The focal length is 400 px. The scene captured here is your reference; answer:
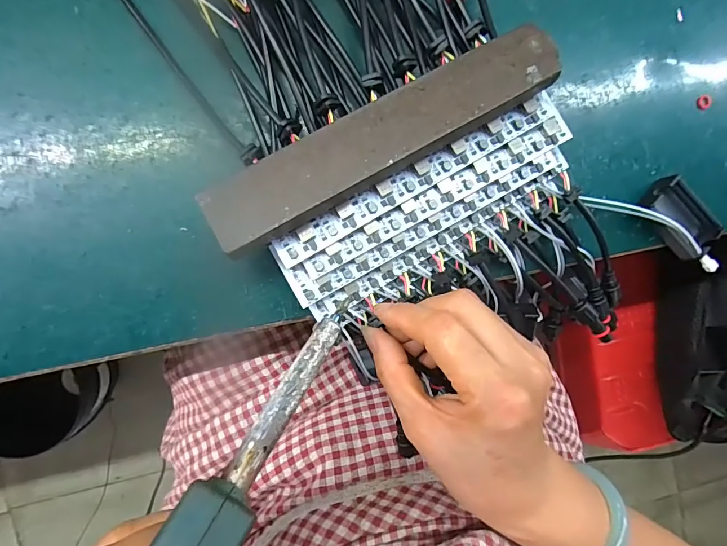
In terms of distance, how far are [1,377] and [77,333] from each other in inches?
1.87

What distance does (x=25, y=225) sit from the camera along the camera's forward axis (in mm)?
220

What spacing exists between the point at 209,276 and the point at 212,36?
0.14 meters

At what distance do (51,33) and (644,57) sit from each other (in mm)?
367

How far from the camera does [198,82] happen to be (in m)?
0.23

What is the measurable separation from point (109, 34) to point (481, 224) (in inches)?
9.34

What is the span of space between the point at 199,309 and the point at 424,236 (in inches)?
5.46

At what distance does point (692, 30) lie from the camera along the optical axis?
0.28 m

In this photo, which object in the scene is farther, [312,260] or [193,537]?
[312,260]

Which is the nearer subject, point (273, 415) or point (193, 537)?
point (193, 537)

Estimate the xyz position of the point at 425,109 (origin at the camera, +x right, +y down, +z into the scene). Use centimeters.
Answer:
(3.2, -8.3, 20.5)

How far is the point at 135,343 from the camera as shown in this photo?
0.759 ft

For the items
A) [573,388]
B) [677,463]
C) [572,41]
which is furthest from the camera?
[677,463]

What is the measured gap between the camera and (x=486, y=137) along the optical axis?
8.94 inches

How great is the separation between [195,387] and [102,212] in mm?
152

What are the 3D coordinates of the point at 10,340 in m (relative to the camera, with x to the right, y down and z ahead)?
(-0.193, 0.037, 0.221)

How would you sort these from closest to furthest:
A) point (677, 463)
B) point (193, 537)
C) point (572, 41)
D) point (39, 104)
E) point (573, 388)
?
1. point (193, 537)
2. point (39, 104)
3. point (572, 41)
4. point (573, 388)
5. point (677, 463)

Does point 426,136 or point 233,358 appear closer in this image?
point 426,136

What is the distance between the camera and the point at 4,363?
0.22m

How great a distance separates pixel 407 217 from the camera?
228 millimetres

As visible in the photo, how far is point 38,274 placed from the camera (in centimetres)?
21.9

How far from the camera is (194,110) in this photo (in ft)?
0.76

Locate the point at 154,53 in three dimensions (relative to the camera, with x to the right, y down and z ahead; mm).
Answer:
(-118, -123, 228)
